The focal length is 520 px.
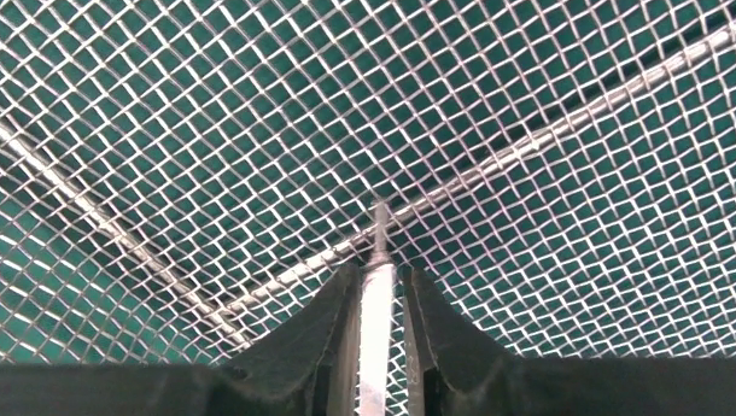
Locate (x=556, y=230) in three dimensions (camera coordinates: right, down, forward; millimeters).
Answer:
(53, 6, 144)

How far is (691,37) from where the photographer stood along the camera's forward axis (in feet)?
0.38

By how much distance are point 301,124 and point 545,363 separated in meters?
0.10

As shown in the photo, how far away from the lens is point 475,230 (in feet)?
0.47

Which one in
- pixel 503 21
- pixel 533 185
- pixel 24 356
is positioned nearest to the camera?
pixel 503 21

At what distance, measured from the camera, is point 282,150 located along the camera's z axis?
134mm

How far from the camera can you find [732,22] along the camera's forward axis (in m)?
0.11

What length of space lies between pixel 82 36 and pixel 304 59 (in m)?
0.05

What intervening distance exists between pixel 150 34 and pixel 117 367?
103mm

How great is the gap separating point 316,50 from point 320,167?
1.18 inches

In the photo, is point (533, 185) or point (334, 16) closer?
point (334, 16)

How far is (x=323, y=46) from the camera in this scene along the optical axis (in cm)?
11.9

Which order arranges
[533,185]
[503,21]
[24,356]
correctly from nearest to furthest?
1. [503,21]
2. [533,185]
3. [24,356]

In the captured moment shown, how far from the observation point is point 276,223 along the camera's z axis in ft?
0.47

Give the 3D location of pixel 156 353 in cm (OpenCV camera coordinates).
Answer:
(-6.6, 4.6, 16.4)

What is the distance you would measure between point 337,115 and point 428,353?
0.220 ft

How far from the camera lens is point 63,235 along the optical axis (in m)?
0.15

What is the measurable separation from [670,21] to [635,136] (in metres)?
0.03

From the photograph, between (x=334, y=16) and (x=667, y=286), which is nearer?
(x=334, y=16)

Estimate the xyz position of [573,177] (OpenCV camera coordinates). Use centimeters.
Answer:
(5.4, -0.8, 13.5)

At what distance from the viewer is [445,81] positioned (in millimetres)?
122

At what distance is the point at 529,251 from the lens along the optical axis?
0.15 meters

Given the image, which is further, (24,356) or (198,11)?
(24,356)
